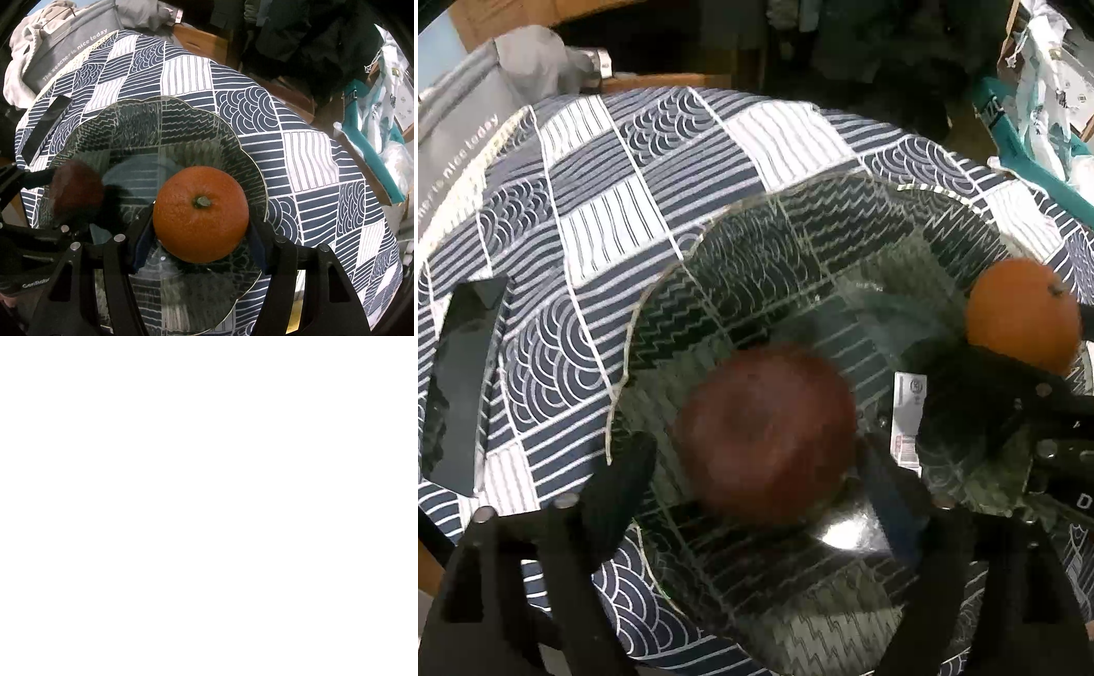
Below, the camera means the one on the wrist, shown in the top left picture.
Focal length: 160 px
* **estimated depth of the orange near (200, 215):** 3.1 inches
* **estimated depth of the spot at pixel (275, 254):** 2.5 inches
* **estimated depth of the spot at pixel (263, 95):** 7.1 inches
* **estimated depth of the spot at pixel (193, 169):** 3.9 inches
